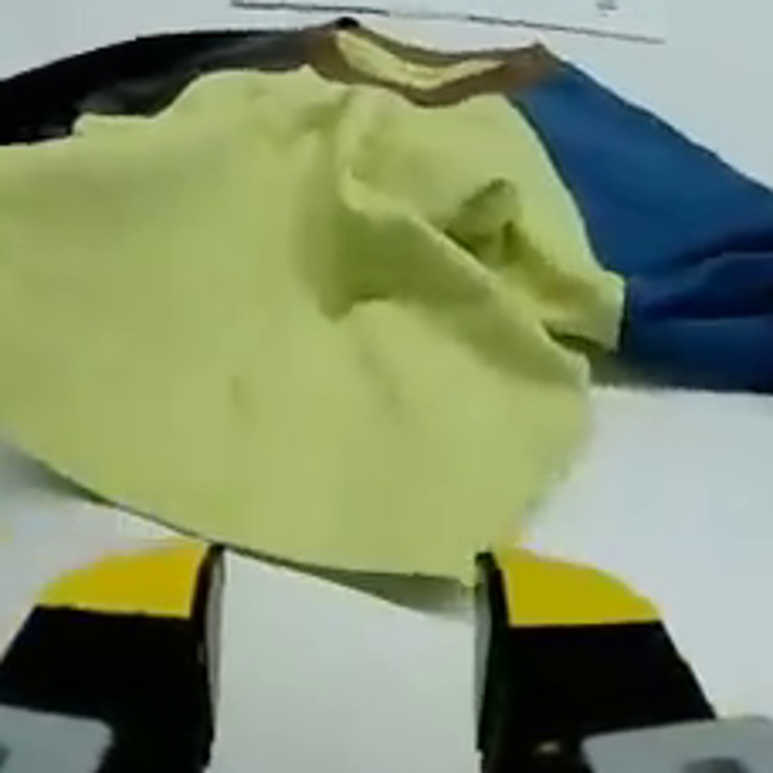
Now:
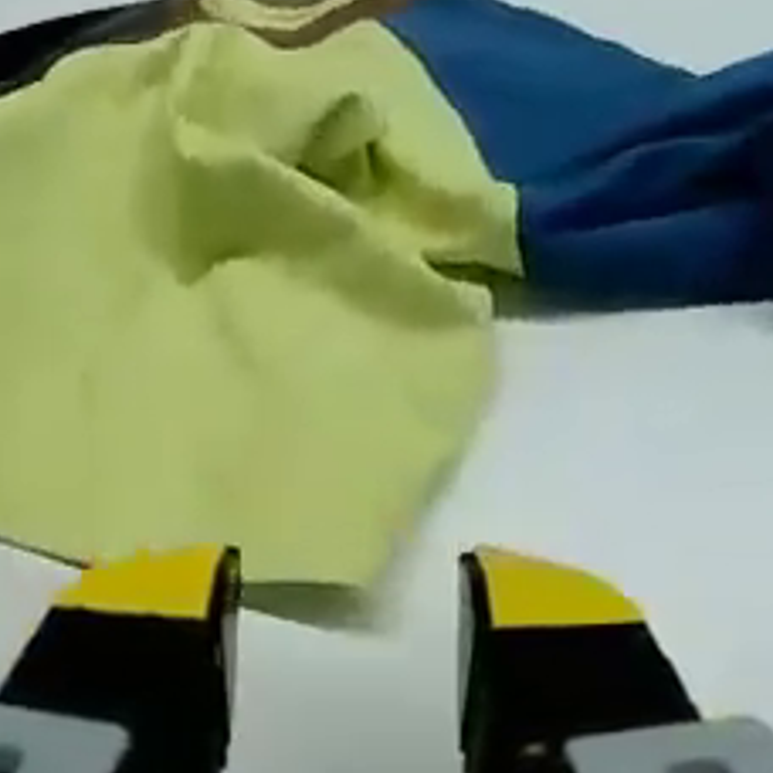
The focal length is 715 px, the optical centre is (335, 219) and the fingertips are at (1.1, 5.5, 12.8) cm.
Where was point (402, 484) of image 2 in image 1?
[507, 509]
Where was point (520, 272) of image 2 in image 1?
[615, 348]
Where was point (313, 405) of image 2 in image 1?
[439, 436]
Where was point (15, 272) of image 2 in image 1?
[178, 286]
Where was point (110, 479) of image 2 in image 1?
[253, 479]
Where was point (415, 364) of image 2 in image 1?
[526, 413]
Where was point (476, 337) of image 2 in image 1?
[575, 396]
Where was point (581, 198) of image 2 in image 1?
[675, 295]
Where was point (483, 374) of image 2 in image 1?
[578, 427]
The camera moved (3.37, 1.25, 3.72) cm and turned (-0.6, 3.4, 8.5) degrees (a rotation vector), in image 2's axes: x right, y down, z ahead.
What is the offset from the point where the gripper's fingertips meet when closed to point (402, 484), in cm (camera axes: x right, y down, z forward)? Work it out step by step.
Match in image 1: (507, 509)
Lens distortion: too large to triangulate
Depth by eye ≈ 15.2 cm
Right of the camera ≈ 1.5 cm
Down from the camera ≈ 5.9 cm
From the fingertips = (right, down, depth) - fingertips = (1.5, 5.9, 15.2) - (1.1, 5.5, 12.8) = (0.4, 0.4, 2.4) cm
Between the fingers? no
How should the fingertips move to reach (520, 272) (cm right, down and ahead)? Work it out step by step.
Match in image 1: (615, 348)
Lens distortion: too large to triangulate
Depth by eye ≈ 18.2 cm
Right of the camera = (x - centre x) × depth / focal length = (520 - 335) × 18.2 / 715 = 4.7 cm
Down from the camera = (y - centre y) × depth / focal length = (272 - 219) × 18.2 / 715 = 1.3 cm
From the fingertips = (right, down, depth) - fingertips = (4.7, 1.3, 18.2) - (1.1, 5.5, 12.8) = (3.6, -4.2, 5.4) cm
Between the fingers? no
